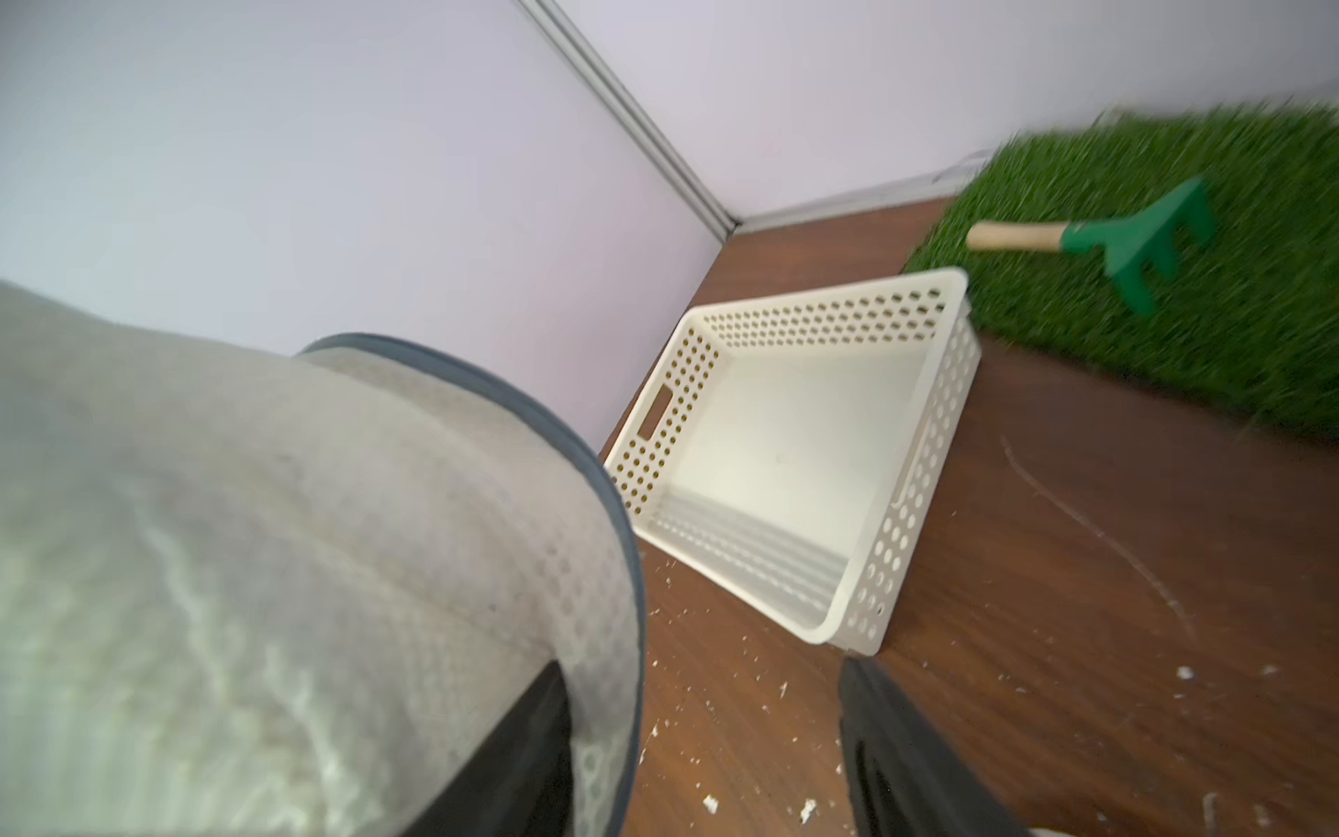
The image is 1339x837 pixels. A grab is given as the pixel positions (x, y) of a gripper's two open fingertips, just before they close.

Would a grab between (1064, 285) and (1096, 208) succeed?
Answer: Yes

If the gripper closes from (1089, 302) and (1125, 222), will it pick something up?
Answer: Yes

